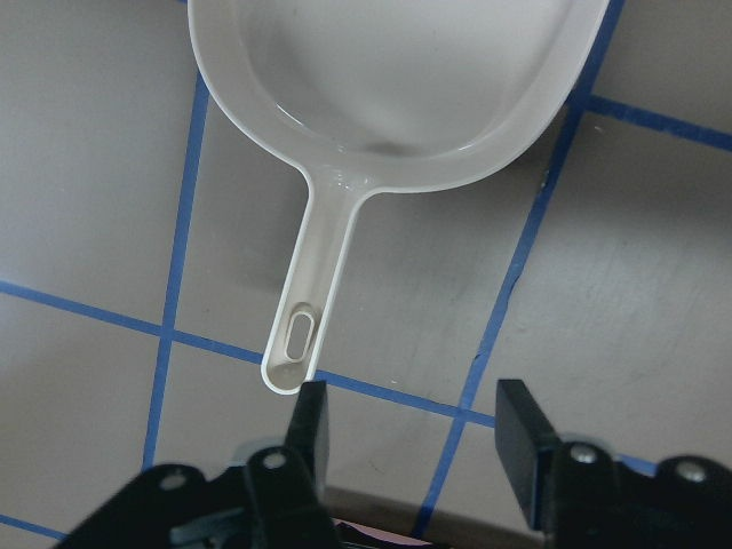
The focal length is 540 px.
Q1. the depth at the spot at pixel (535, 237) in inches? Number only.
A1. 14.5

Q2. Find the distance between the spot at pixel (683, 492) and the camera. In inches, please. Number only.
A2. 3.7

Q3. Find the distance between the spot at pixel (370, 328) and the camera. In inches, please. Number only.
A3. 15.6

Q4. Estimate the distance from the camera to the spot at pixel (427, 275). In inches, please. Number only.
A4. 15.0

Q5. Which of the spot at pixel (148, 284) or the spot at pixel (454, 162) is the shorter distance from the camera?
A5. spot at pixel (454, 162)

